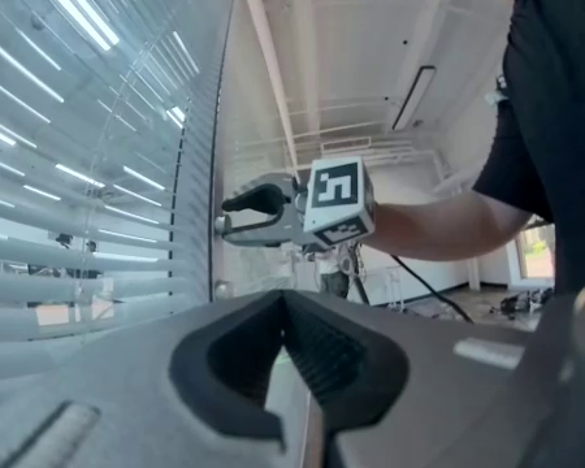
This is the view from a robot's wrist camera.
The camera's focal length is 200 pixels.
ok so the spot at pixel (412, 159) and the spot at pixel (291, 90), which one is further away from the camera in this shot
spot at pixel (412, 159)
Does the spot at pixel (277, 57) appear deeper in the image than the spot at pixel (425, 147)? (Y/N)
N.
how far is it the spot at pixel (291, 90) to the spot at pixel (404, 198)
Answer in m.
2.8
